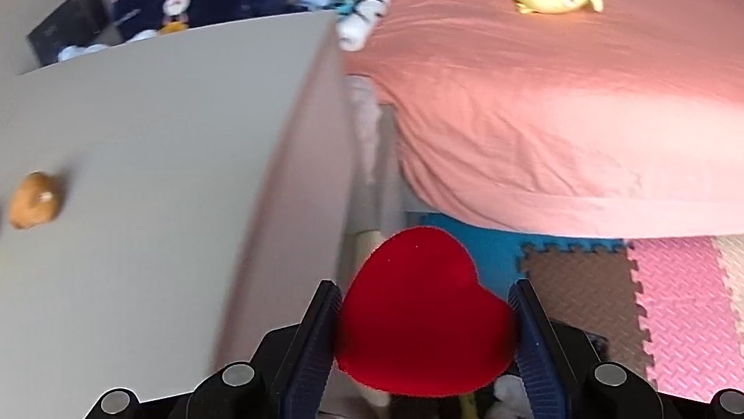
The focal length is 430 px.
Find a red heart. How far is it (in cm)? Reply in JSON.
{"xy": [418, 329], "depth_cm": 10.0}
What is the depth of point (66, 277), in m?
0.18
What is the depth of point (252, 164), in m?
0.23
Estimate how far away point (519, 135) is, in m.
0.79
